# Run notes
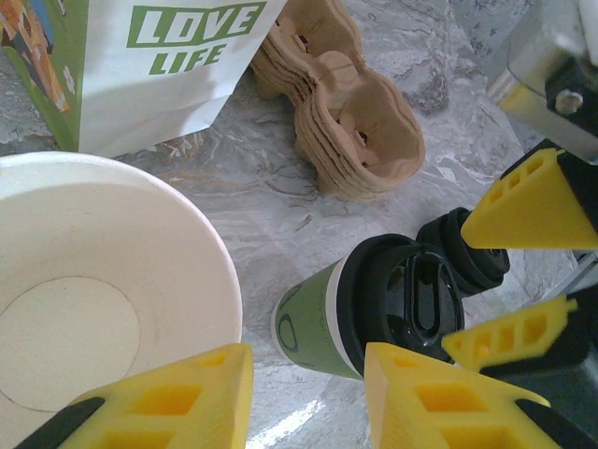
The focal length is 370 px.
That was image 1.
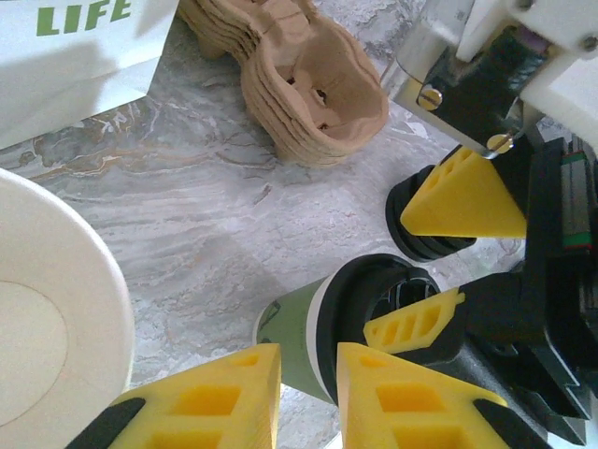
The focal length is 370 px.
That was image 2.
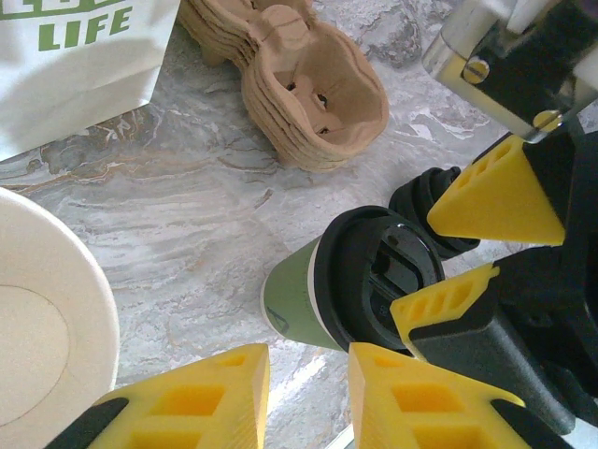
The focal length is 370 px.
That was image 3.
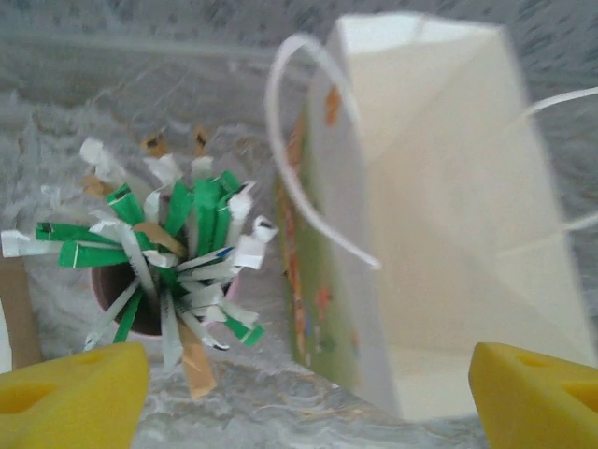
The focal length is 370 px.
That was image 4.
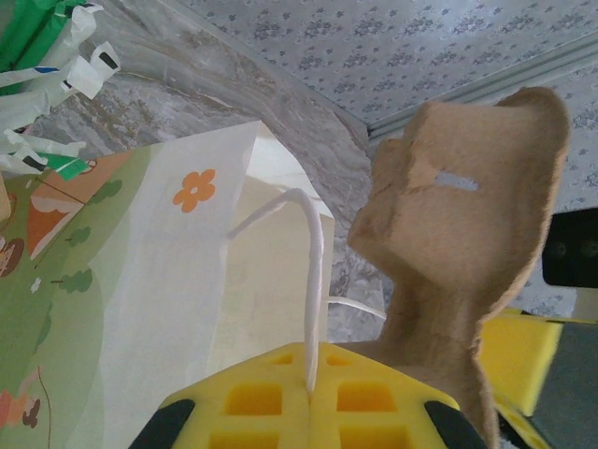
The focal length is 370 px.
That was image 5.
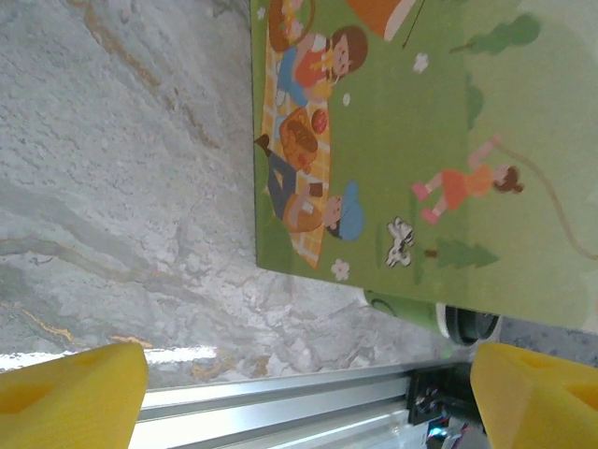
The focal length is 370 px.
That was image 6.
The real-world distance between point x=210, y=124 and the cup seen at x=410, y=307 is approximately 22cm.
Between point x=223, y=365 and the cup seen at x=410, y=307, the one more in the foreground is point x=223, y=365.
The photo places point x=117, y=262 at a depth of 22cm.
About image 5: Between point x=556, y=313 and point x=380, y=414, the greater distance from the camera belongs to point x=556, y=313.
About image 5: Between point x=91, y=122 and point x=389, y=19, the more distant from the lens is point x=389, y=19.
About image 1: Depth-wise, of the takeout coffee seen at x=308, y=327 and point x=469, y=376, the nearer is point x=469, y=376.
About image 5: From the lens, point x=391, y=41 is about 66cm away.
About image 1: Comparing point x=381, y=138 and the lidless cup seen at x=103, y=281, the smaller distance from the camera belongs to the lidless cup seen at x=103, y=281.
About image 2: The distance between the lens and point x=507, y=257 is 47cm.
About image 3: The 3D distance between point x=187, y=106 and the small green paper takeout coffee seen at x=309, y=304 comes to 20cm.
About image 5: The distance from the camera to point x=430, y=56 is 70cm.
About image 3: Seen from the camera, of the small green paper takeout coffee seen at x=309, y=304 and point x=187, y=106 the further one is point x=187, y=106.
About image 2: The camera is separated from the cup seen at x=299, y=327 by 19cm.
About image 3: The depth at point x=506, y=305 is 10cm.
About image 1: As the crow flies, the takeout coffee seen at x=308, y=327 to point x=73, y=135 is 18cm.
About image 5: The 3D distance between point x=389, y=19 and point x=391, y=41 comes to 6cm.
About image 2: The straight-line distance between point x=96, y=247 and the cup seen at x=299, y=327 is 13cm.
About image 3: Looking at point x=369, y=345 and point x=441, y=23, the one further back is point x=441, y=23.
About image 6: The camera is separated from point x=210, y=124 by 25cm.
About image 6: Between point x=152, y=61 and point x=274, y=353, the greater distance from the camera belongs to point x=274, y=353.
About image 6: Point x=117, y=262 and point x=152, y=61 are 12cm apart.
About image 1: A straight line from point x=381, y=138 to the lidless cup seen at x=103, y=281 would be 26cm long.
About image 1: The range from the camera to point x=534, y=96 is 10cm.
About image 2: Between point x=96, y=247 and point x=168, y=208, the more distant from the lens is point x=168, y=208.
